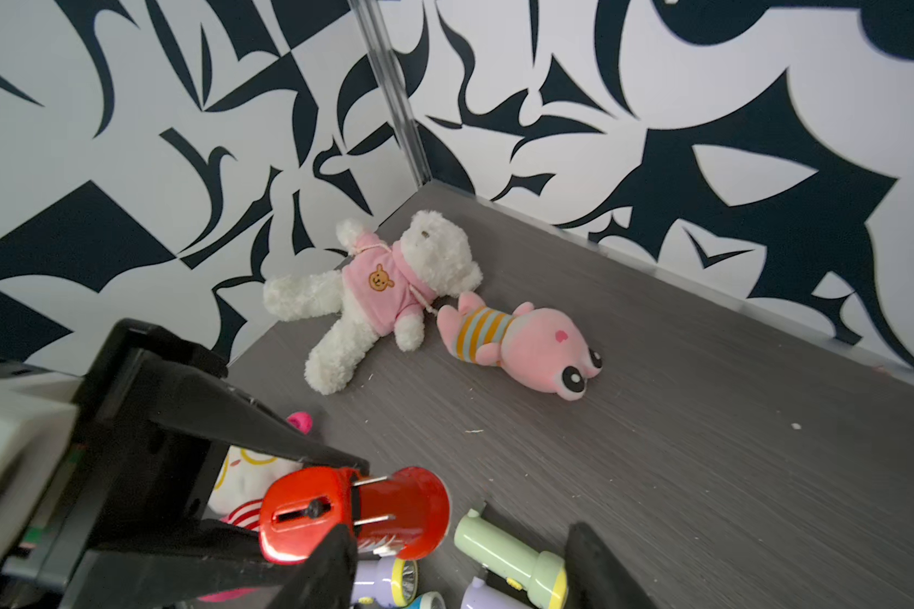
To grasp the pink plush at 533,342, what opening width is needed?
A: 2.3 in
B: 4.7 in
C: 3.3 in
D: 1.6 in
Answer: C
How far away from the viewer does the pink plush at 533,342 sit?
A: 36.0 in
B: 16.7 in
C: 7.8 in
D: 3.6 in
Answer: B
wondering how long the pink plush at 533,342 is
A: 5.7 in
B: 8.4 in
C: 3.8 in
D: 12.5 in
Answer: B
